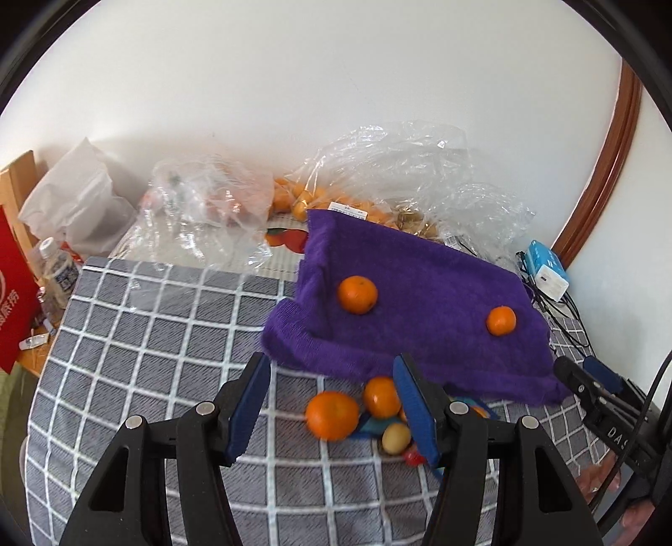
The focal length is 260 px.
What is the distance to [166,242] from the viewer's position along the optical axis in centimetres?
24.7

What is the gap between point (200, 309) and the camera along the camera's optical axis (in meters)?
0.231

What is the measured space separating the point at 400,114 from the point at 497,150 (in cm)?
21.2

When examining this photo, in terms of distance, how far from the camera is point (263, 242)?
250 mm

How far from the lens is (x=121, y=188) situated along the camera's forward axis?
0.386 m

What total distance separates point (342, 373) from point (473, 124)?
1.524 feet

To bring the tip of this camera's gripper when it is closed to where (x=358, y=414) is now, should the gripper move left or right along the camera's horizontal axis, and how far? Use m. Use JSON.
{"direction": "right", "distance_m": 0.020}

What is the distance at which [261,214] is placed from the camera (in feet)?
0.927

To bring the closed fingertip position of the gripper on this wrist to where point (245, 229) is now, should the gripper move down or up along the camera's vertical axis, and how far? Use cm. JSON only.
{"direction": "up", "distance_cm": 10.3}

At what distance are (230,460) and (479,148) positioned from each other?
54.5cm

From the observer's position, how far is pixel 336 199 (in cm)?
37.3

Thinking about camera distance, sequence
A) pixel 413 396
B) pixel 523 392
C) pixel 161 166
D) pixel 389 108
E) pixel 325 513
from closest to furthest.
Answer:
pixel 413 396 → pixel 325 513 → pixel 523 392 → pixel 161 166 → pixel 389 108

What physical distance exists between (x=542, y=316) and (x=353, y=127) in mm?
424

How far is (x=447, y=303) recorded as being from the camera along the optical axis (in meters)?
0.314

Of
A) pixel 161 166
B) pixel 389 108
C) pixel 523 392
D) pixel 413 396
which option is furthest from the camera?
pixel 389 108

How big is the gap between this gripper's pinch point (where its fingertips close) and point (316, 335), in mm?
76

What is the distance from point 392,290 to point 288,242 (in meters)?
0.149

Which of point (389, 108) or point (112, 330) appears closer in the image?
point (112, 330)

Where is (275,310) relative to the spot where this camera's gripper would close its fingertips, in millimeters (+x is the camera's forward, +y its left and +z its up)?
(78, 47, 19)

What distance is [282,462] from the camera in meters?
0.159

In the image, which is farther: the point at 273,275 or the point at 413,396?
the point at 273,275

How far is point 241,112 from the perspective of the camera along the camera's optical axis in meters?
0.332

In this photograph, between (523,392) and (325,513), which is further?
(523,392)

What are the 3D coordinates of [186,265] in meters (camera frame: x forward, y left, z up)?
(0.249, 0.159, 0.028)

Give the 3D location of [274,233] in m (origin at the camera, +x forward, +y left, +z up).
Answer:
(0.345, 0.080, 0.080)

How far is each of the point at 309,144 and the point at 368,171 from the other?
0.112m

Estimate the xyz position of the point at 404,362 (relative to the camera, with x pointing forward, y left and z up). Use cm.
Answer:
(10.3, -3.0, -3.0)
